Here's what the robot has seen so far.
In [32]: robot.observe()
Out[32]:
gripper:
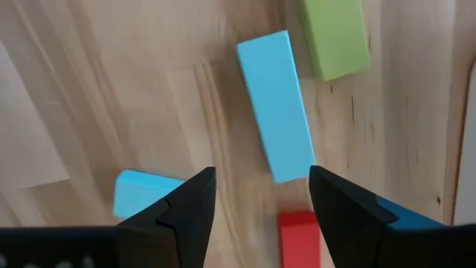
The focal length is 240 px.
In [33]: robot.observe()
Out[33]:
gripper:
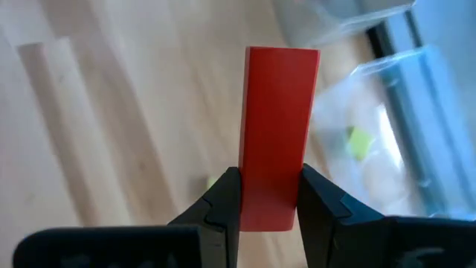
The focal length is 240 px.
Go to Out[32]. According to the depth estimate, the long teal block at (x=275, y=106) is 14.2 centimeters from the camera.
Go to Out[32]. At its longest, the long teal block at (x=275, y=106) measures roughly 9.2 centimeters.
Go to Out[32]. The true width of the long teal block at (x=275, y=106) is 2.9 centimeters.
